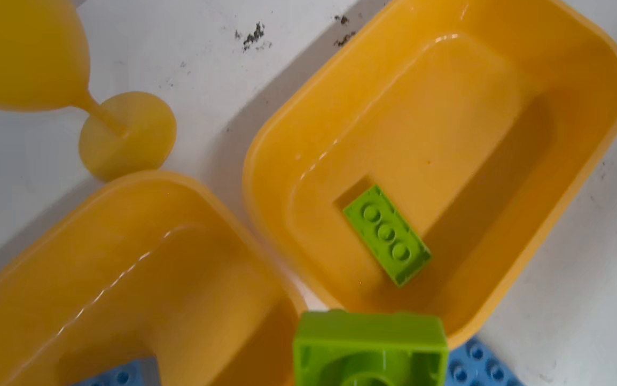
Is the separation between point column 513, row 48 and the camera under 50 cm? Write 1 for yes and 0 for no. 1
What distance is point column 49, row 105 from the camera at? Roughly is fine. Somewhere near 23 cm.
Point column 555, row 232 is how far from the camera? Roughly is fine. Roughly 24 cm from the viewpoint.
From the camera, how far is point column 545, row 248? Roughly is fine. That's 24 cm.
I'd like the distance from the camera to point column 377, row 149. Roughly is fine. The camera is 28 cm from point column 377, row 149.
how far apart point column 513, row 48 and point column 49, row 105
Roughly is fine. Around 32 cm, point to point.
